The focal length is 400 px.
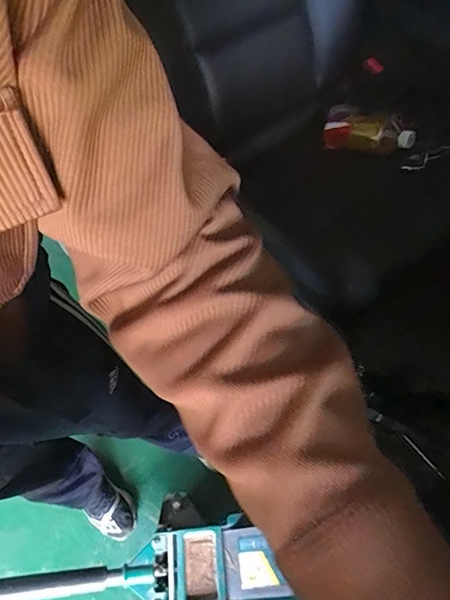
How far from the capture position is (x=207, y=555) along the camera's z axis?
0.945 metres

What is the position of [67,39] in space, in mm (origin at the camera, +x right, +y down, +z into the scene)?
(-72, -118, 184)

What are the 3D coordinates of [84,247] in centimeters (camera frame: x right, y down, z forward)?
(-8.2, -3.1, 23.6)

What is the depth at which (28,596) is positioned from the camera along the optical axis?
867 millimetres

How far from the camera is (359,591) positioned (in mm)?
160

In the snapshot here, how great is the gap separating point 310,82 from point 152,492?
1.120m

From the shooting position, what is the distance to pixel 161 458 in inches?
46.62

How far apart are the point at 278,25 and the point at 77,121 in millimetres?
820

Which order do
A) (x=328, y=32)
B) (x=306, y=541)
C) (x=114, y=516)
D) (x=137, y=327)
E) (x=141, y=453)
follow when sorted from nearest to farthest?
1. (x=306, y=541)
2. (x=137, y=327)
3. (x=328, y=32)
4. (x=114, y=516)
5. (x=141, y=453)

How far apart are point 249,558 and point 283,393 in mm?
895

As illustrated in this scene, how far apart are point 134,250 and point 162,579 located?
0.974m

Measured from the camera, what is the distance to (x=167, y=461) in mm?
1179

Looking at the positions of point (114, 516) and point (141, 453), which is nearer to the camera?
point (114, 516)

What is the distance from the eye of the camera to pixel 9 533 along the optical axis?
1.141 meters

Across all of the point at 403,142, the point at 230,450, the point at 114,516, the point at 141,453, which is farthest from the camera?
the point at 141,453

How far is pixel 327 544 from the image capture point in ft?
0.560

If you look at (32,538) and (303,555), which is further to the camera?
(32,538)

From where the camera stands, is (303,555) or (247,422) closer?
(303,555)

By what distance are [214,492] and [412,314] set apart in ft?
2.336

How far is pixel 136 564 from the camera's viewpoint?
93.8 centimetres

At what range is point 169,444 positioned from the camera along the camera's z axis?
104.2 centimetres

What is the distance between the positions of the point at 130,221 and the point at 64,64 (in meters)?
0.079

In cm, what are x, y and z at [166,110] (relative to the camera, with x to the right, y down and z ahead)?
(-3.2, -10.5, 22.4)
